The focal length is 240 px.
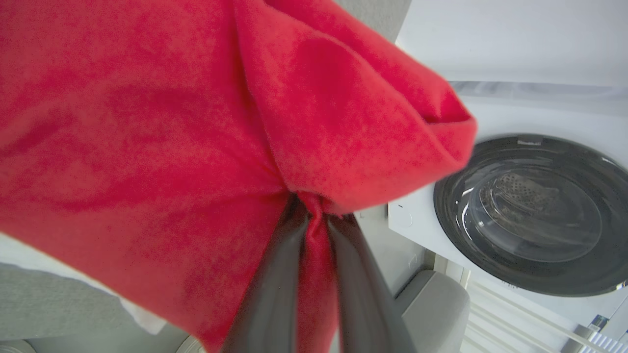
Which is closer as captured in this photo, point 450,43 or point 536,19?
point 536,19

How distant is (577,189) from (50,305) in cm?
82.7

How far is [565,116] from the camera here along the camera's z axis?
0.493 meters

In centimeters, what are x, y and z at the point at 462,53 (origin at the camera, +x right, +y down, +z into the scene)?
(40.5, -32.5, 63.6)

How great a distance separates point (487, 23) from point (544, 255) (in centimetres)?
60.0

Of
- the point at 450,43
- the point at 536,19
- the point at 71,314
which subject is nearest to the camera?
the point at 71,314

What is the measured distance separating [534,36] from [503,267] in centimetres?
60.4

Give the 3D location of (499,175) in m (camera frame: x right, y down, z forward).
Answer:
(0.479, 0.005, 0.605)

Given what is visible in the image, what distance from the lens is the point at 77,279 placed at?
130mm

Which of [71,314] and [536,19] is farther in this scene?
[536,19]

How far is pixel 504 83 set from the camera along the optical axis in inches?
25.57

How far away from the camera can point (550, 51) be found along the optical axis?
0.510 m

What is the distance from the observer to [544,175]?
54.2cm

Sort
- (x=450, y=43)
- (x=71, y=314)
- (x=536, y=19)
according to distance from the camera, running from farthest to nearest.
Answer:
1. (x=450, y=43)
2. (x=536, y=19)
3. (x=71, y=314)

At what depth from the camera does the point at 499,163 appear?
0.587m

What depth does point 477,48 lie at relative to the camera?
0.601m

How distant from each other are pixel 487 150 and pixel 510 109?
0.343 ft

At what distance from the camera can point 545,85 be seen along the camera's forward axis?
1.908 ft

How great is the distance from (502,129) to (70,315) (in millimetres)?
770

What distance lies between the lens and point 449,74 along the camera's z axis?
2.395 ft

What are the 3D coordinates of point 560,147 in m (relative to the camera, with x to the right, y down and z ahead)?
(0.532, -0.056, 0.491)

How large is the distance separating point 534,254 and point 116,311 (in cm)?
87.6
